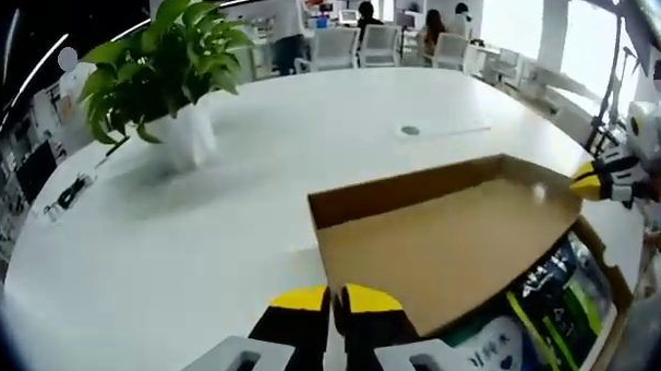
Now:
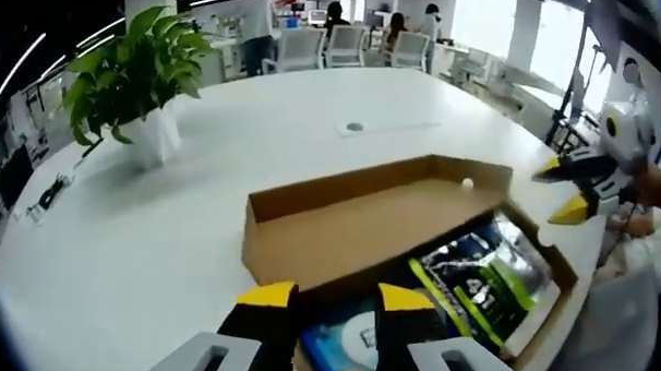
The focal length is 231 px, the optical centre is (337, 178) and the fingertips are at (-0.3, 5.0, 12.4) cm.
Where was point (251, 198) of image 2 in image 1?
[310, 199]
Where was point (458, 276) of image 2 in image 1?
[546, 305]
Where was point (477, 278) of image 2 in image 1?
[561, 306]
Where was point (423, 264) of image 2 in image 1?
[519, 293]
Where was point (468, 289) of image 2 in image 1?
[554, 318]
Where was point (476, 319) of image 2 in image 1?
[560, 349]
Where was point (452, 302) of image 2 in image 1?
[541, 332]
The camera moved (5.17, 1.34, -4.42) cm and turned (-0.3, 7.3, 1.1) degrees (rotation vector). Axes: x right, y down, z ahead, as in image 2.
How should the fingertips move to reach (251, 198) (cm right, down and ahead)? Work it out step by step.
Match in image 1: (310, 199)
Lens distortion: too large to triangulate
Depth ≈ 27.3 cm
Right of the camera ≈ -10.6 cm
Down from the camera ≈ 2.4 cm
Offset = (right, down, depth) − fingertips = (-10.6, 2.4, 27.3) − (-0.3, 5.0, 12.4) = (-10.3, -2.6, 14.9) cm
Between the fingers? no
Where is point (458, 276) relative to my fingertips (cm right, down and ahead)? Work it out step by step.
Match in image 1: (546, 305)
Lens distortion: too large to triangulate
Depth ≈ 17.4 cm
Right of the camera ≈ 10.9 cm
Down from the camera ≈ 8.8 cm
Offset = (right, down, depth) − fingertips = (10.9, 8.8, 17.4) − (-0.3, 5.0, 12.4) = (11.2, 3.8, 5.0) cm
Between the fingers? no
